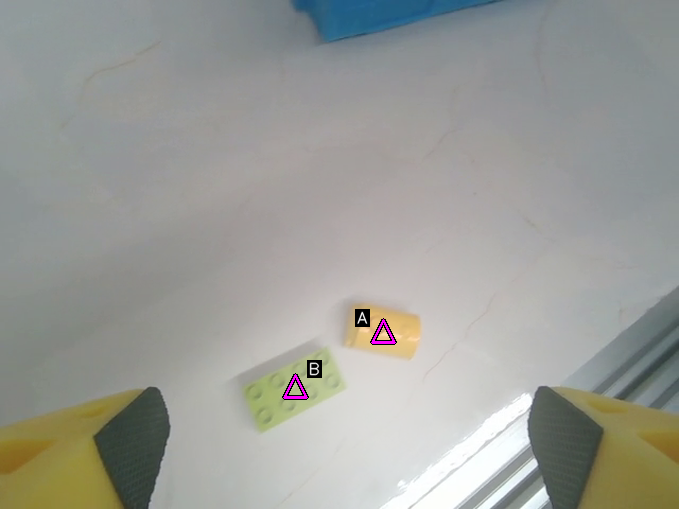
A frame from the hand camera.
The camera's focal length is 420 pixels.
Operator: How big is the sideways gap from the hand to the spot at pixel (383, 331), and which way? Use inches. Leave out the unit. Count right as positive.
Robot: +1.1
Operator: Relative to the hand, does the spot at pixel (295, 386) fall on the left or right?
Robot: left
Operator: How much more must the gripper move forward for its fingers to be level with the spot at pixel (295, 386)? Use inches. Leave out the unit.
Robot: 5.5
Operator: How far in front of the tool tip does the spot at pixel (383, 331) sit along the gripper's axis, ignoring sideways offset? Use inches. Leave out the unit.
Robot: 6.5
